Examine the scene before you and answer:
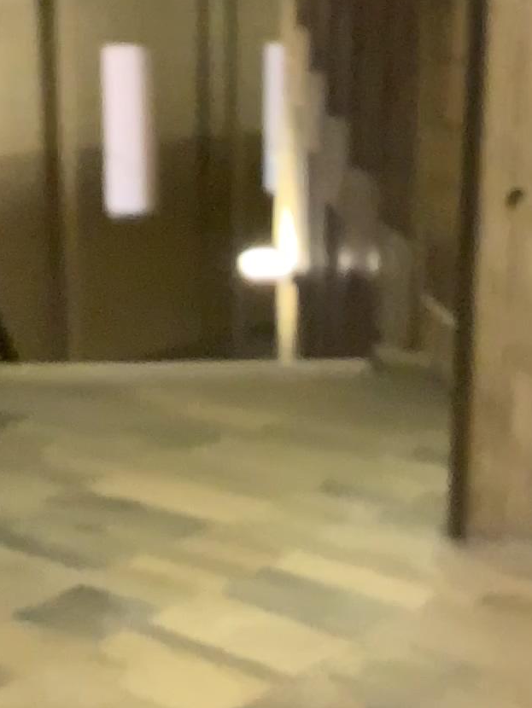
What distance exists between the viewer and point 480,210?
12.7 feet

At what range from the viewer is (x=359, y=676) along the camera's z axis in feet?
10.3

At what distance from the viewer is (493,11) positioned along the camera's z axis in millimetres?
3748

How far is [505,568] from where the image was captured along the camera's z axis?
3815 mm

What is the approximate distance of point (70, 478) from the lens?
458cm

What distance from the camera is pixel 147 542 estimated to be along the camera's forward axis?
3969 mm
